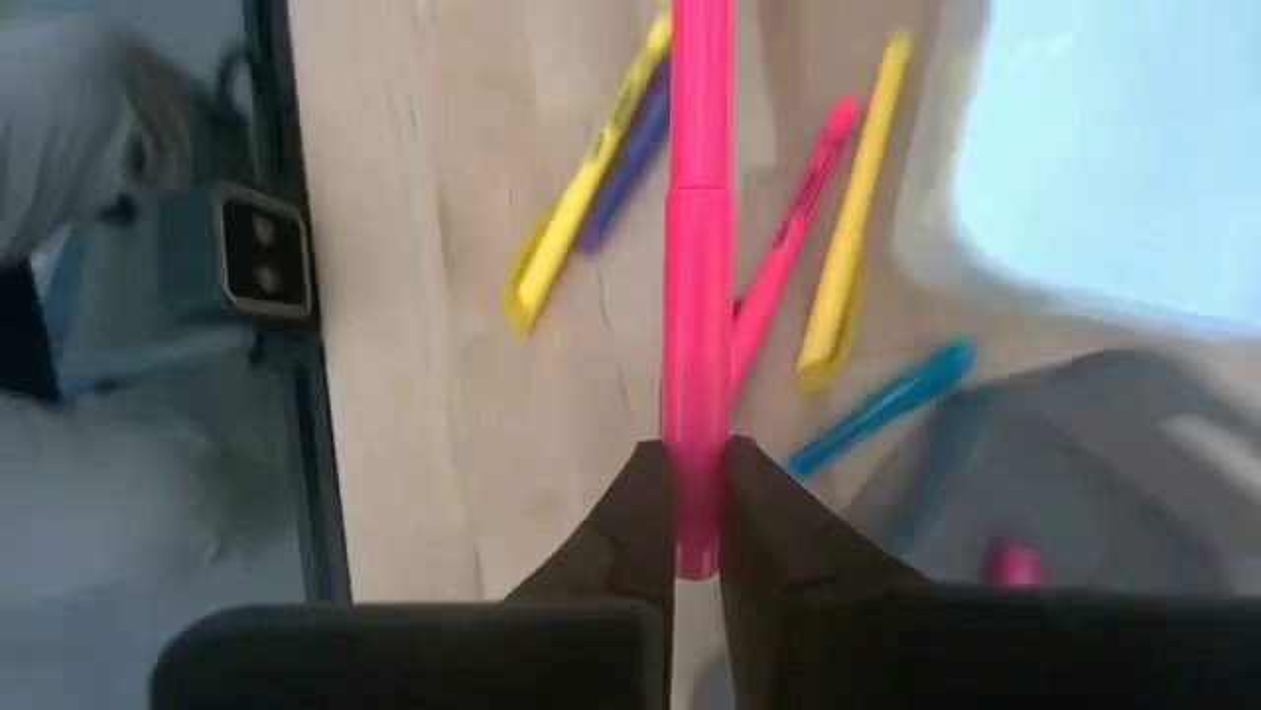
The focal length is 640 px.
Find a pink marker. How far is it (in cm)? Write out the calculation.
Pixel: (702, 79)
Edge pixels: (664, 288), (731, 290)
Apparent size = √((731 − 664)² + (290 − 288)²) = 67 px
Actual size ≈ 1.1 cm
Distance = focal length × actual size / apparent size = 640 × 1.1 / 67 = 10.5 cm
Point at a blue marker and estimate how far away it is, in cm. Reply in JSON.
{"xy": [938, 371], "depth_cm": 23.1}
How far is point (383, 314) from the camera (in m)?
0.265
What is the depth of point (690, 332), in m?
0.100
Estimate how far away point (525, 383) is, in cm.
25.7
